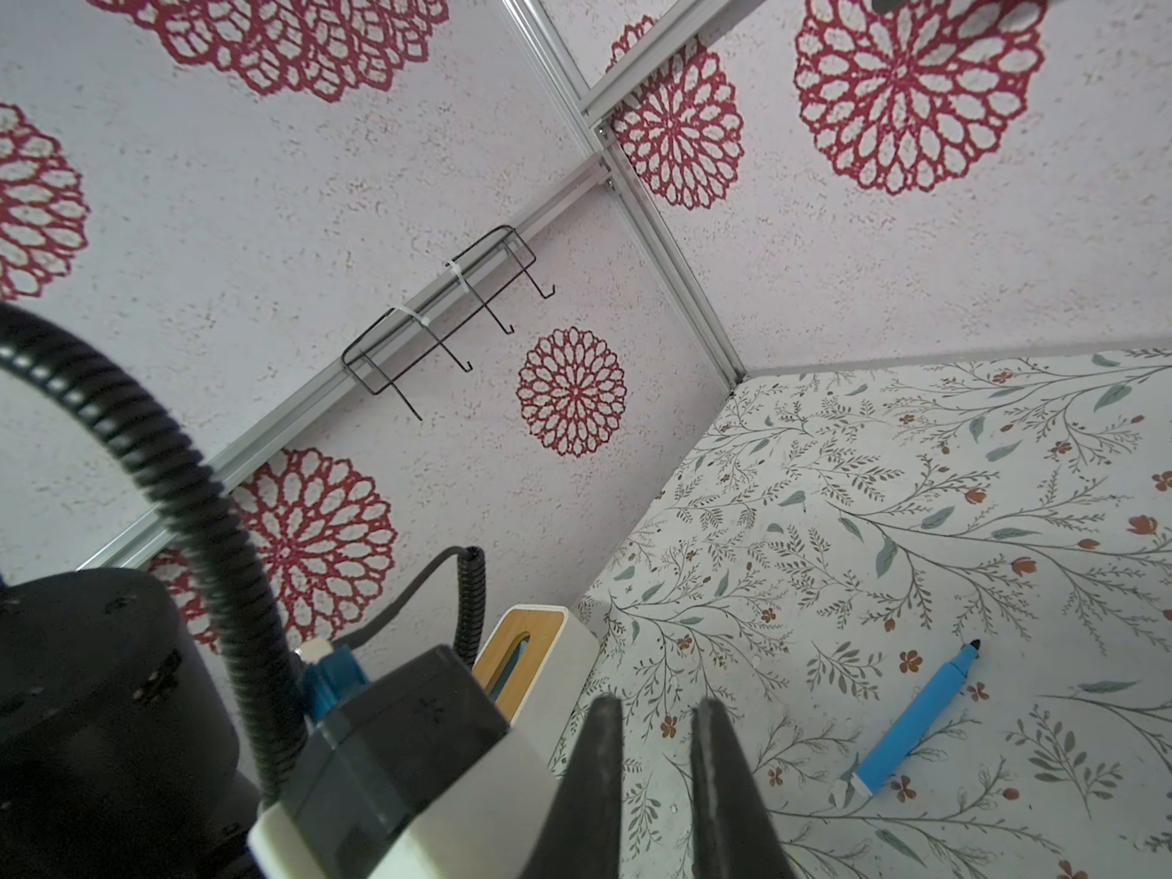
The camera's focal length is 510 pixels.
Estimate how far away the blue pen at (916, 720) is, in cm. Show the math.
Real size ≈ 11.9 cm
Endpoints: (858, 790), (978, 648)
Size in the image = sqrt((978 - 858)^2 + (790 - 648)^2) = 186 px
Depth = focal length * real size / size in the image = 510 * 11.9 / 186 = 32.6 cm
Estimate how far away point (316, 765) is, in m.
0.094
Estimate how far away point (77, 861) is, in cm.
11.6
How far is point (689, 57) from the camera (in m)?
0.558
